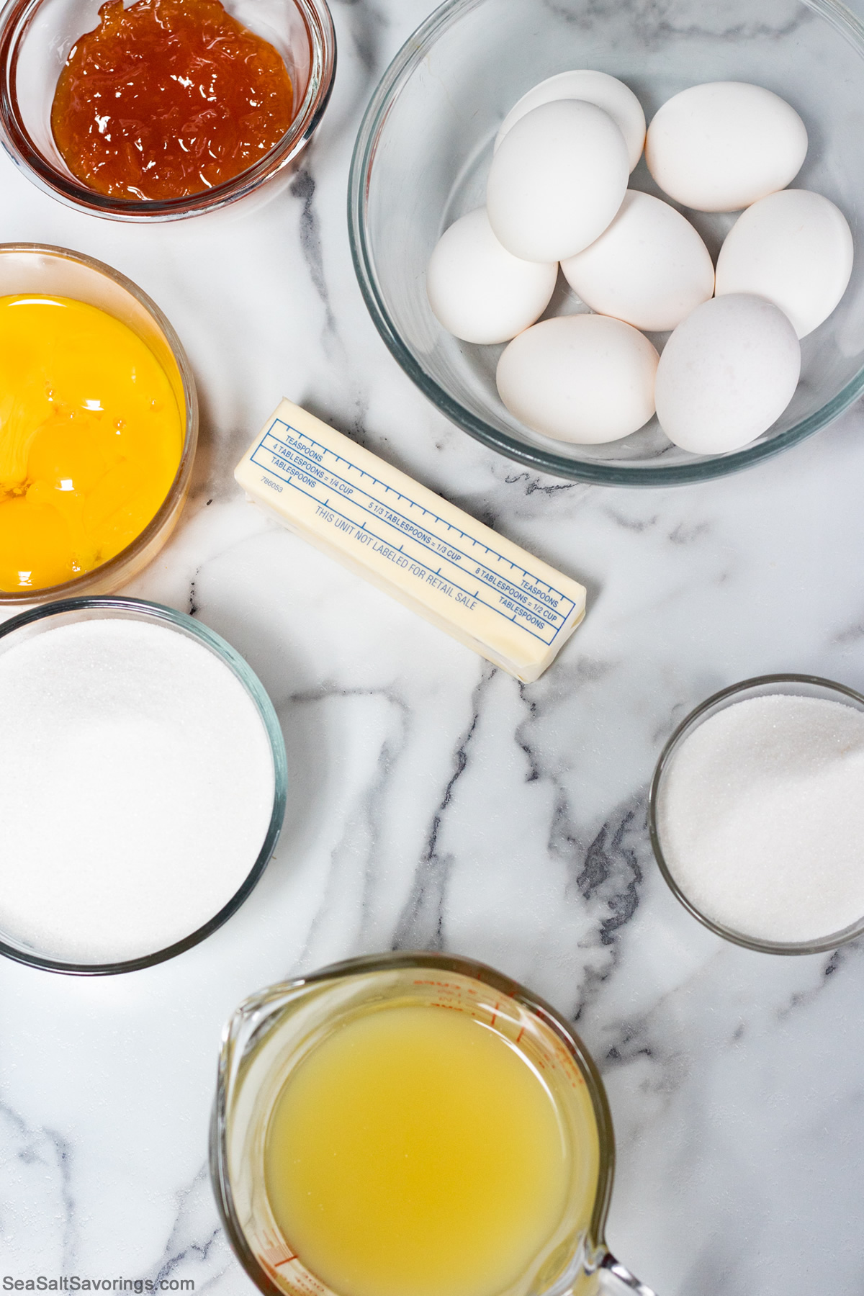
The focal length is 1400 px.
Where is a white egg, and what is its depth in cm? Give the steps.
Position in the image: (724, 145)
Edge pixels: (645, 155), (806, 135)
Apparent size = √((806 - 645)² + (155 - 135)²) = 162 px
Real size ≈ 5.2 cm
Depth = focal length × real size / apparent size = 1400 × 5.2 / 162 = 44.9 cm
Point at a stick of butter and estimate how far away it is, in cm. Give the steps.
Position in the image: (411, 543)
Edge pixels: (255, 440), (564, 641)
Apparent size = √((564 - 255)² + (641 - 440)²) = 369 px
Real size ≈ 12.5 cm
Depth = focal length × real size / apparent size = 1400 × 12.5 / 369 = 47.4 cm
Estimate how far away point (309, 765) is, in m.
0.492
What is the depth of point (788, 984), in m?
0.480
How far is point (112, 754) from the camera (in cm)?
46.3
